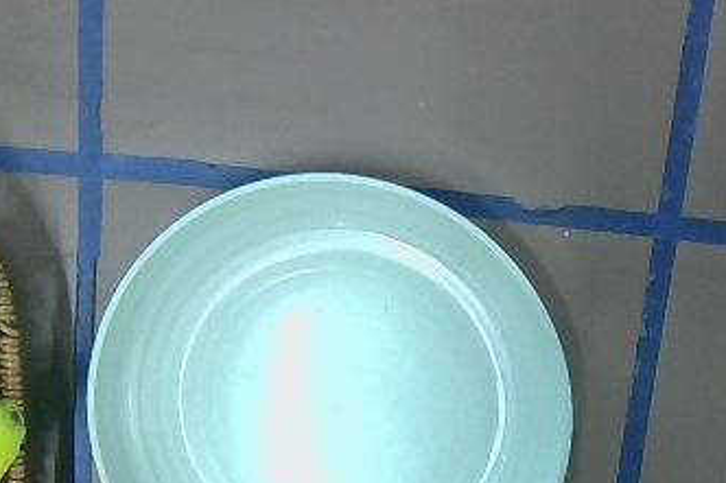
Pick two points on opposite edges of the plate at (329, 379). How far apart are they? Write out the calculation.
Real size ≈ 19.7 cm
Opposite edges: (88, 409), (571, 409)
Size in pixels = 571 - 88 = 483 px
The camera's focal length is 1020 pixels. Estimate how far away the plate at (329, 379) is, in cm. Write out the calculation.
Distance from the camera = focal length · real size / size in pixels = 1020 · 19.7 / 483 = 41.6 cm
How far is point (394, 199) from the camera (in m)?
0.40
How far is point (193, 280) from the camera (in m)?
0.41
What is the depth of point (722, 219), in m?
0.42
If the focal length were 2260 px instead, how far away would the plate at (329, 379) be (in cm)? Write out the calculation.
Distance from the camera = focal length · real size / size in pixels = 2260 · 19.7 / 483 = 92.2 cm
